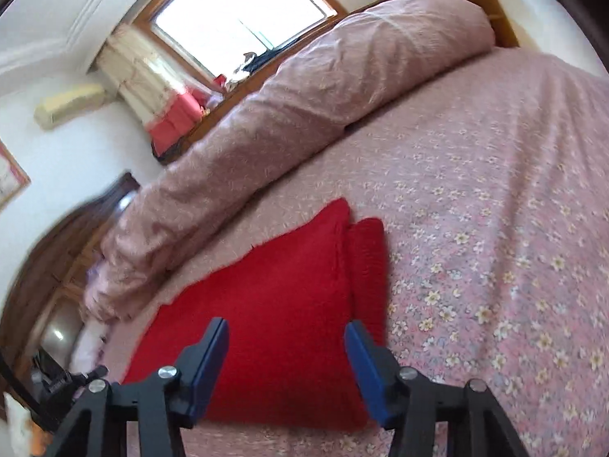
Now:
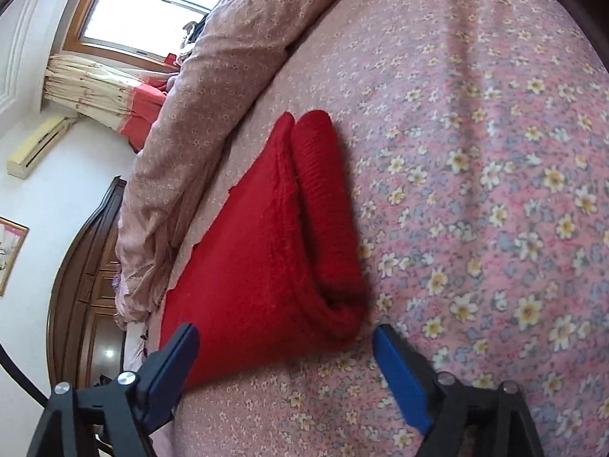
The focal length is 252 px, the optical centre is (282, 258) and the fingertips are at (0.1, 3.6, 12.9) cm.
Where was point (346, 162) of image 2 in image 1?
[387, 275]
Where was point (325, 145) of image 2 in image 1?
[379, 259]
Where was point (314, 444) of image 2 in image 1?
out of view
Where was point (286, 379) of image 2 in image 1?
[285, 445]
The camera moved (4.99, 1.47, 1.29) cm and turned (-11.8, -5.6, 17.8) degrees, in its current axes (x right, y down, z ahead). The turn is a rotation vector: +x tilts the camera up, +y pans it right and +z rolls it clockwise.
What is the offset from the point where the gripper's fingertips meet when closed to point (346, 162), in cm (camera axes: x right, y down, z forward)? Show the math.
In image 1: (387, 275)
Lens distortion: small
Corrected for the turn = (387, 275) rotated by (11.8, 5.6, -17.8) degrees = (411, 184)
Disparity in x = 411 - 346 = 65 px
Pixels from centre = 411 - 282 = 129 px
Depth = (focal length * move right - pixels from centre * move ahead) / disparity = (252 * 4.99 - 129 * 1.29) / 65 = (1257.48 - 166.41) / 65 = 1091.07 / 65 = 16.8 cm
Right of the camera ~ 4.6 cm
Down from the camera ~ -6.9 cm
Offset = (right, down, depth) - fingertips = (4.6, -6.9, 16.8) - (0.1, 3.6, 12.9) = (4.5, -10.5, 3.9) cm
Is that point where the fingertips would close? no
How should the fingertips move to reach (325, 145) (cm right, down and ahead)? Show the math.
In image 1: (379, 259)
Lens distortion: small
Corrected for the turn = (379, 259) rotated by (11.8, 5.6, -17.8) degrees = (399, 170)
Disparity in x = 399 - 325 = 74 px
Pixels from centre = 399 - 282 = 117 px
Depth = (focal length * move right - pixels from centre * move ahead) / disparity = (252 * 4.99 - 117 * 1.29) / 74 = (1257.48 - 150.93) / 74 = 1106.55 / 74 = 15.0 cm
Right of the camera ~ 2.8 cm
Down from the camera ~ -7.3 cm
Offset = (right, down, depth) - fingertips = (2.8, -7.3, 15.0) - (0.1, 3.6, 12.9) = (2.7, -10.9, 2.1) cm
Is that point where the fingertips would close? no
